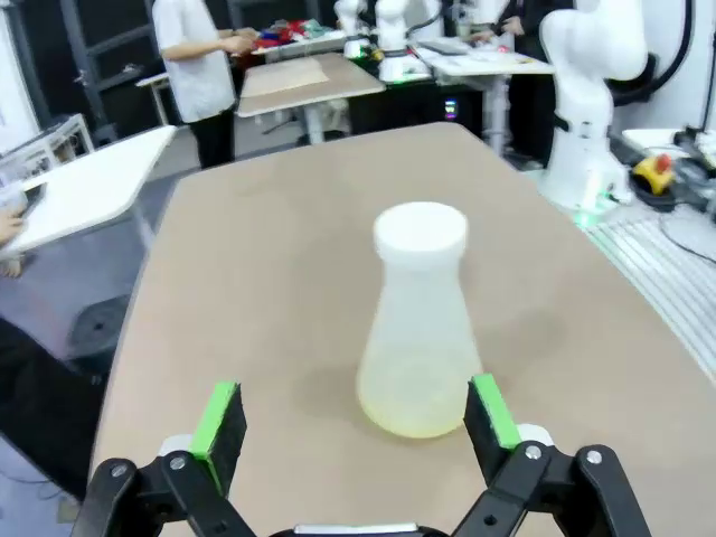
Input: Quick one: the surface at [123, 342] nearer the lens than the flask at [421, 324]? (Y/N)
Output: N
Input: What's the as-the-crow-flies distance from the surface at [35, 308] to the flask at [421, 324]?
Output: ~284.4 centimeters
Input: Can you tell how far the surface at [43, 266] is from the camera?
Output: ~247.1 centimeters
